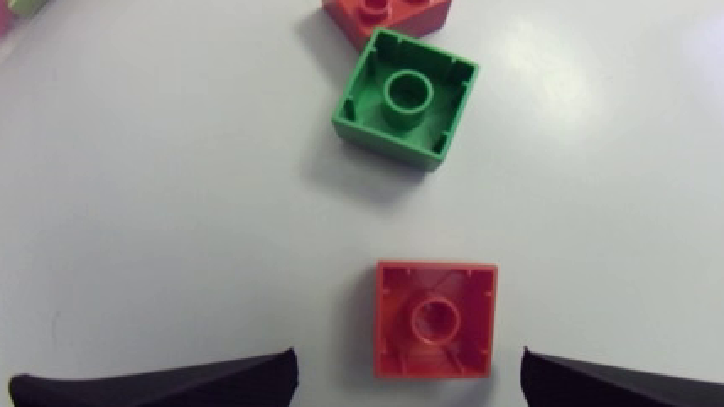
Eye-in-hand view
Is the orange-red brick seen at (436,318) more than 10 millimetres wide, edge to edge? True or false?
true
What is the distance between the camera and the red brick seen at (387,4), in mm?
94 millimetres
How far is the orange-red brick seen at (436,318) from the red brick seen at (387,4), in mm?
93 millimetres
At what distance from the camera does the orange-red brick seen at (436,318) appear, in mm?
105 millimetres
